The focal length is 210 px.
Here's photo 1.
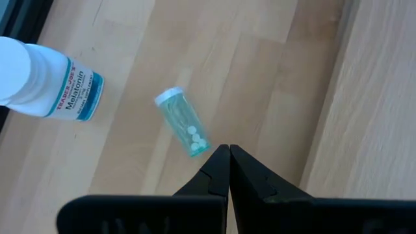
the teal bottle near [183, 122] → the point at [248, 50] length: 9.7 centimetres
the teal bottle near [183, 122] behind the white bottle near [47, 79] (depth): 6.1 centimetres
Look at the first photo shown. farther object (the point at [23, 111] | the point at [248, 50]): The point at [248, 50]
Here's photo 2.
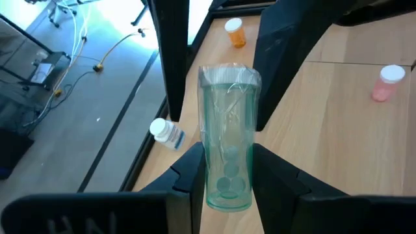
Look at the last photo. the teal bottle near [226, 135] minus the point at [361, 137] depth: -23.4 centimetres
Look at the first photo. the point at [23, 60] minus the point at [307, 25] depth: -9.0 centimetres
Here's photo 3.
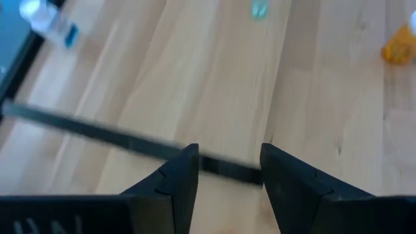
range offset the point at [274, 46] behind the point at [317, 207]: 23.1 centimetres
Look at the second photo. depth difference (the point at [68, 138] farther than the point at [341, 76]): 169.4 centimetres
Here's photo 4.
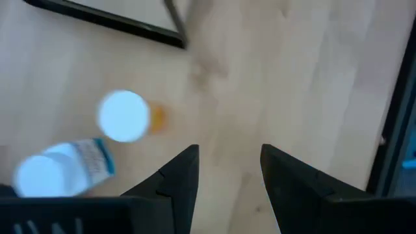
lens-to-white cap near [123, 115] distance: 18.3 centimetres
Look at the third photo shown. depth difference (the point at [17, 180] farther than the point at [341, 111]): 5.4 centimetres
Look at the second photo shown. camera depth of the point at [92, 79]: 242.3 centimetres
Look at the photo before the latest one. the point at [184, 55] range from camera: 30.9 centimetres
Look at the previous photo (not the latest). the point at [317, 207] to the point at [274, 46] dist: 26.9 centimetres
